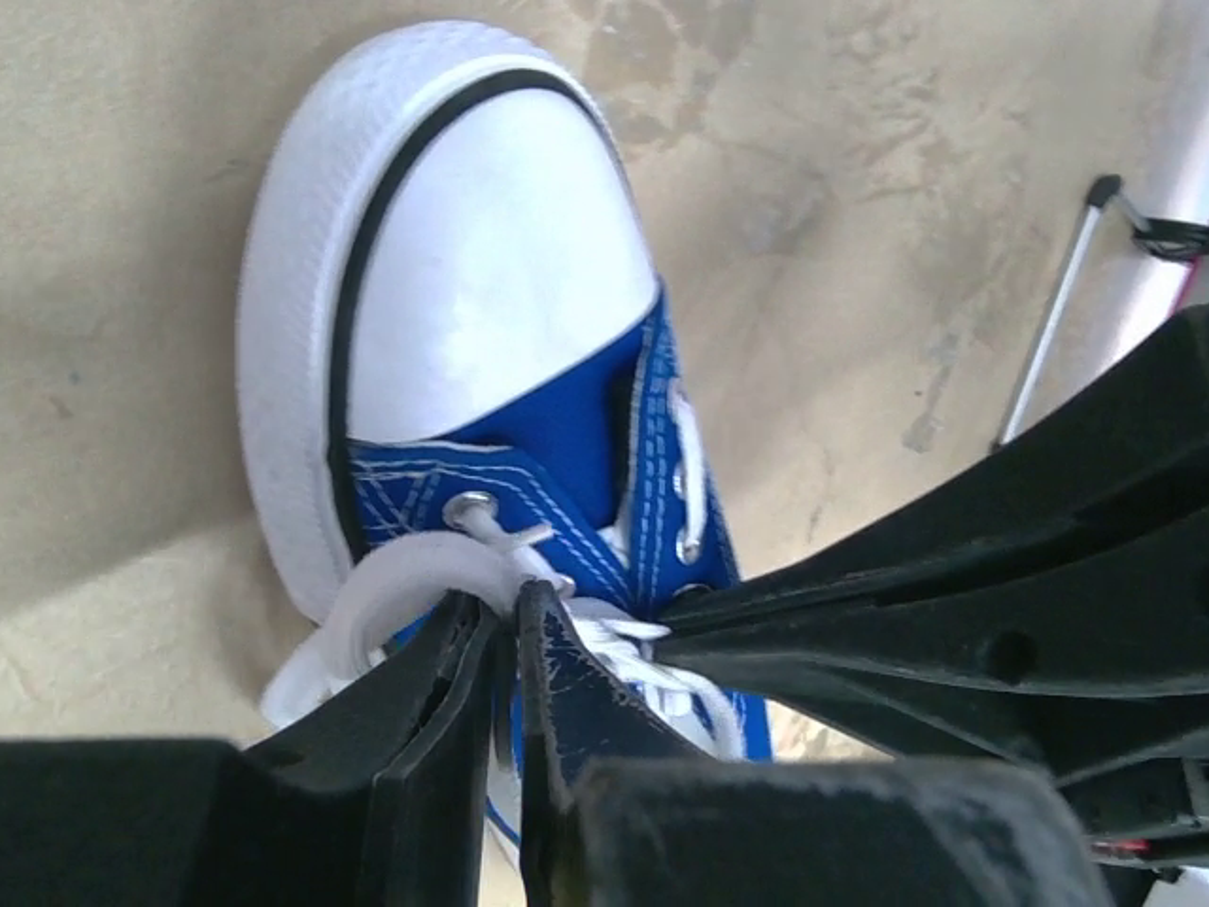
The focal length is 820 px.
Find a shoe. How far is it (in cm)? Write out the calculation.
Position in the image: (473, 443)
Endpoints: (242, 420), (681, 383)
Size in pixels = √((681 − 242)² + (420 − 383)²) = 441 px
Real size ≈ 7.9 cm
Depth = focal length × real size / size in pixels = 820 × 7.9 / 441 = 14.7 cm
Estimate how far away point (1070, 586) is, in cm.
11.7
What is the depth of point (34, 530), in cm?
13.4
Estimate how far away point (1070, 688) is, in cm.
11.4
